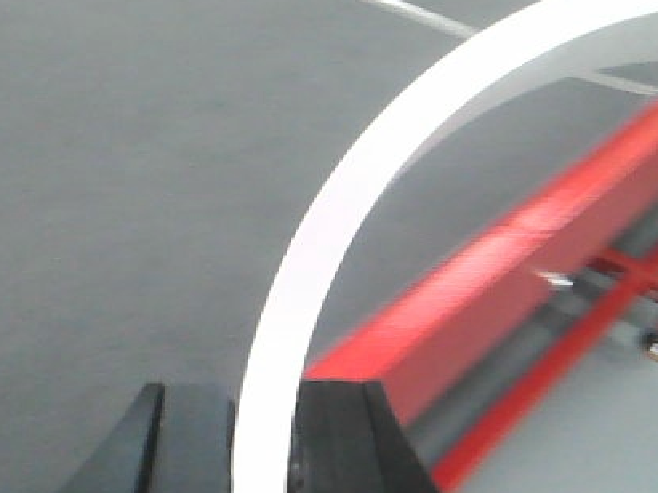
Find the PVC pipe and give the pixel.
(402, 136)
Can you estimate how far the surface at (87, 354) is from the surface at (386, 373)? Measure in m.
I get 0.167m.
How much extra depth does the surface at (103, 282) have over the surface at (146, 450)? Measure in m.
The surface at (103, 282) sits 0.384m further back.
